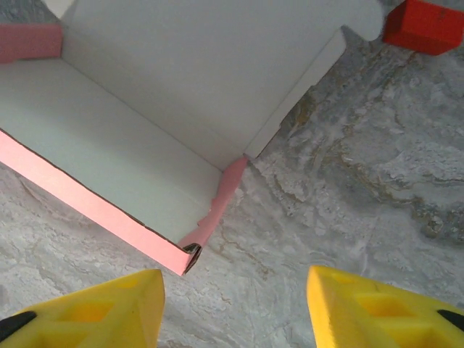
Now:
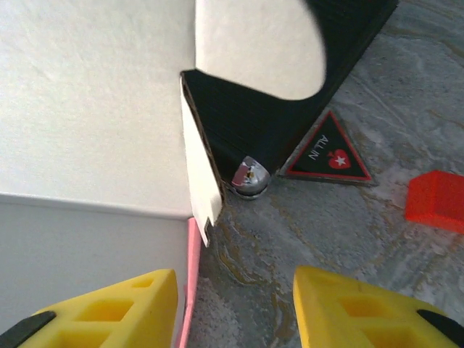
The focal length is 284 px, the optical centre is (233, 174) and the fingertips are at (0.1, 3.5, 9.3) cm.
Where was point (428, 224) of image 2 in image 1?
[396, 44]
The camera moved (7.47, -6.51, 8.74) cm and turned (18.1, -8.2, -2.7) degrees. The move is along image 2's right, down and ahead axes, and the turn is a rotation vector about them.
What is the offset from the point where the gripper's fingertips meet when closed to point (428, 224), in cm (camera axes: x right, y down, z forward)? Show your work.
Same point in image 1: (396, 44)
Lens distortion: small
Without the rotation = (396, 44) rotated by (-18.1, 8.2, 2.7) degrees = (442, 143)
Shift in y = 143 - 224 = -81 px
Pixels from centre = 143 - 174 = -31 px
Depth = (focal length * move down - pixels from centre * move ahead) / shift = (284 * (-6.51) - (-31) * 8.74) / (-81) = (-1848.84 - (-270.94)) / (-81) = -1577.9 / (-81) = 19.5 cm
Right of the camera ~ 13.6 cm
Down from the camera ~ 3.5 cm
From the fingertips = (right, down, depth) - fingertips = (13.6, 3.5, 19.5) - (0.1, 3.5, 9.3) = (13.5, 0.0, 10.2) cm
Between the fingers? no
